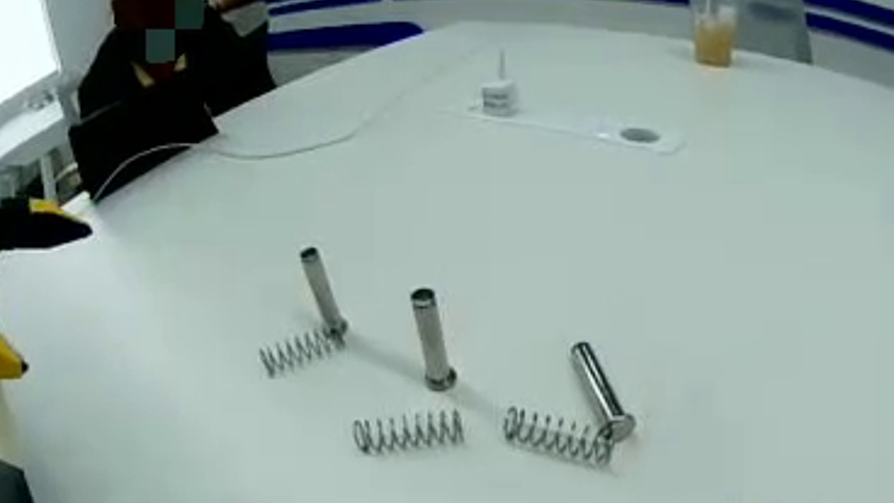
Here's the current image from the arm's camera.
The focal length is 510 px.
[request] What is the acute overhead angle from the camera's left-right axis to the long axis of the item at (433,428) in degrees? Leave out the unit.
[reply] 3
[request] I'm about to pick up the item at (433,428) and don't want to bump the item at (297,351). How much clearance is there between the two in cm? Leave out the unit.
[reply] 6.5
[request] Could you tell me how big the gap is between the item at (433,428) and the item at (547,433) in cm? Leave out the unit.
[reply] 1.9
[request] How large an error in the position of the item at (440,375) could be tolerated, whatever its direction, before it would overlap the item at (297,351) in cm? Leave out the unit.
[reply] 6.4
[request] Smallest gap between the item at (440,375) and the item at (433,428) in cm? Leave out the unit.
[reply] 1.5
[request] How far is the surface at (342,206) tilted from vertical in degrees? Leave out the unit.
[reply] 90
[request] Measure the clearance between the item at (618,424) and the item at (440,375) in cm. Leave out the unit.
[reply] 6.2
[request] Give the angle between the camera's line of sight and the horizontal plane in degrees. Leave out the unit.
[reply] 34
